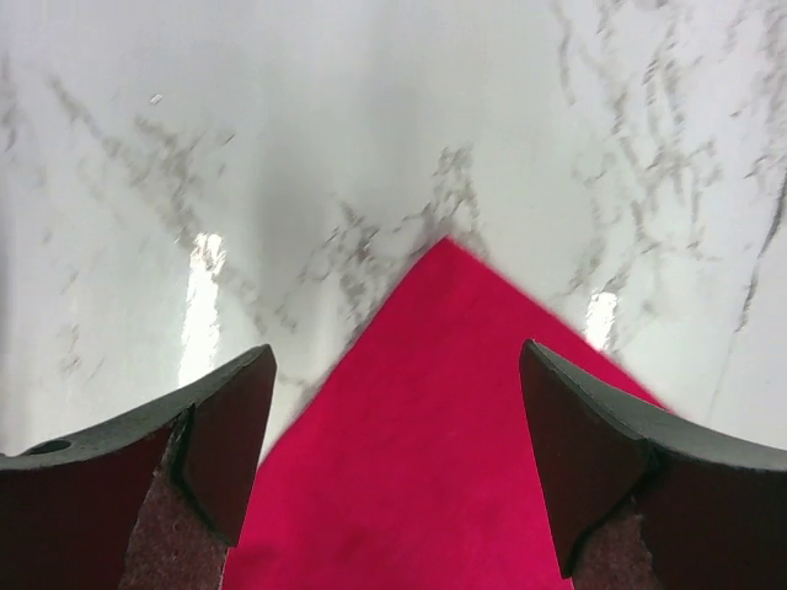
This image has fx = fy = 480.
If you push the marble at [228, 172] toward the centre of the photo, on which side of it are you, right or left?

Left.

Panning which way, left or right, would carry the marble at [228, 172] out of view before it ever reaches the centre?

Right.

